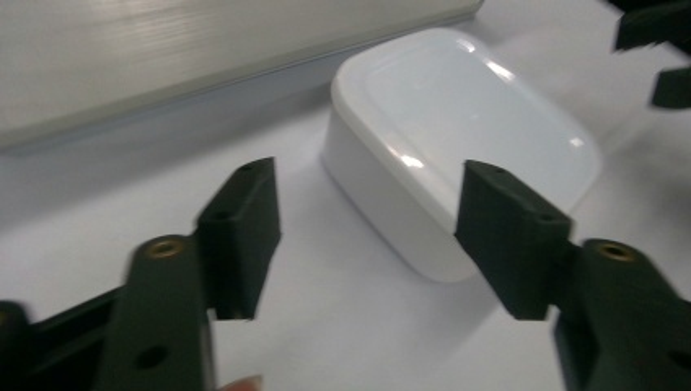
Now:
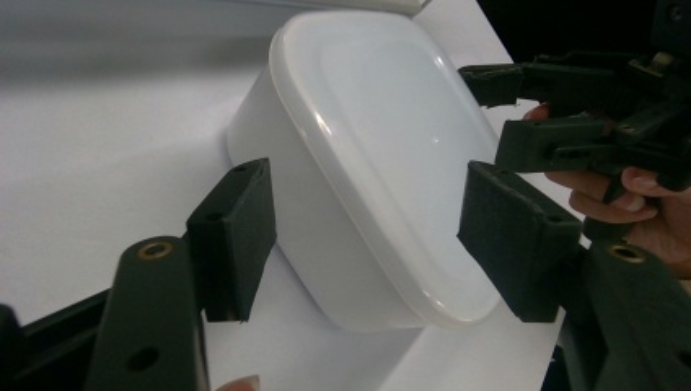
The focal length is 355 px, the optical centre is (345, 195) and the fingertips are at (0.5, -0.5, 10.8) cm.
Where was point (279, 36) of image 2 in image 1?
[335, 77]
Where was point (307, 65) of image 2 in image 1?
[358, 91]
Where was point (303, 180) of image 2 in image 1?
[376, 173]
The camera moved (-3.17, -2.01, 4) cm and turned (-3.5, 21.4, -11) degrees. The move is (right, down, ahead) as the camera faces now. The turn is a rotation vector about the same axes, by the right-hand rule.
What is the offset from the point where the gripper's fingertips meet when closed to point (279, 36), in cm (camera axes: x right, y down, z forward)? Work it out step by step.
Same point in image 1: (335, 77)
Lens distortion: small
Corrected for the turn = (335, 77) rotated by (3.5, -21.4, 11) degrees = (222, 29)
Parallax in x = 222 - 279 = -57 px
Pixels from centre = 222 - 345 = -123 px
Depth = (focal length · move right - pixels from centre · move ahead) / parallax = (355 · (-3.17) - (-123) · 4) / (-57) = (-1125.35 - (-492)) / (-57) = -633.35 / (-57) = 11.1 cm
Right of the camera = (x - centre x) · depth / focal length = (279 - 345) · 11.1 / 355 = -2.1 cm
Down from the camera = (y - centre y) · depth / focal length = (36 - 195) · 11.1 / 355 = -5.0 cm
Offset = (right, down, depth) - fingertips = (-2.1, -5.0, 11.1) - (0.5, -0.5, 10.8) = (-2.6, -4.5, 0.3) cm
Is that point where the fingertips would close? no
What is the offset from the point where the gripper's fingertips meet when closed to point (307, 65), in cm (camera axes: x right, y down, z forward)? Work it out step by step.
Same point in image 1: (358, 91)
Lens distortion: small
Corrected for the turn = (358, 91) rotated by (3.5, -21.4, 11) degrees = (244, 53)
Parallax in x = 244 - 307 = -63 px
Pixels from centre = 244 - 345 = -101 px
Depth = (focal length · move right - pixels from centre · move ahead) / parallax = (355 · (-3.17) - (-101) · 4) / (-63) = (-1125.35 - (-404)) / (-63) = -721.35 / (-63) = 11.5 cm
Right of the camera = (x - centre x) · depth / focal length = (307 - 345) · 11.5 / 355 = -1.2 cm
Down from the camera = (y - centre y) · depth / focal length = (65 - 195) · 11.5 / 355 = -4.2 cm
Offset = (right, down, depth) - fingertips = (-1.2, -4.2, 11.5) - (0.5, -0.5, 10.8) = (-1.7, -3.7, 0.7) cm
Is that point where the fingertips would close? no
